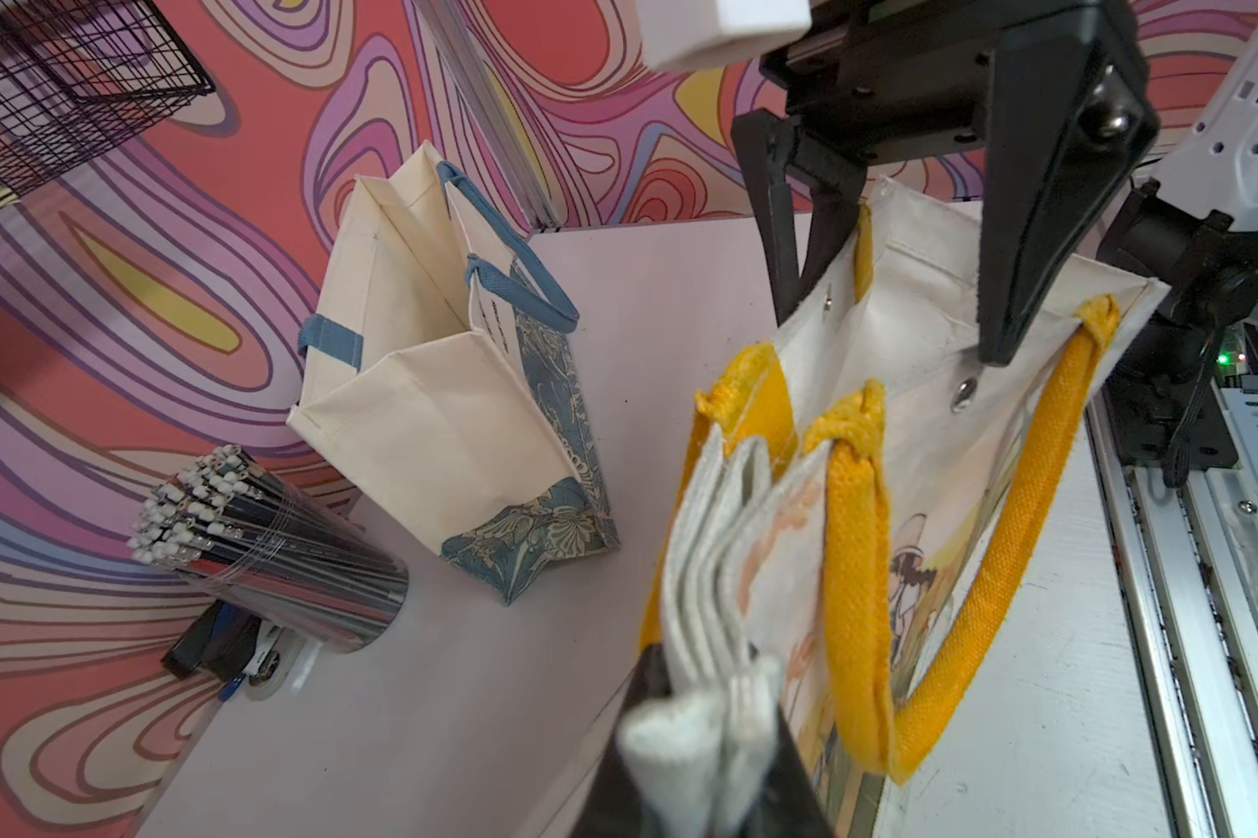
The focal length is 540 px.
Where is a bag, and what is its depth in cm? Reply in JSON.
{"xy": [441, 401], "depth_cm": 34.2}
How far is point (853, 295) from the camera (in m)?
0.203
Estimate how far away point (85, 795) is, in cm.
42.6
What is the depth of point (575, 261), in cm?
78.4
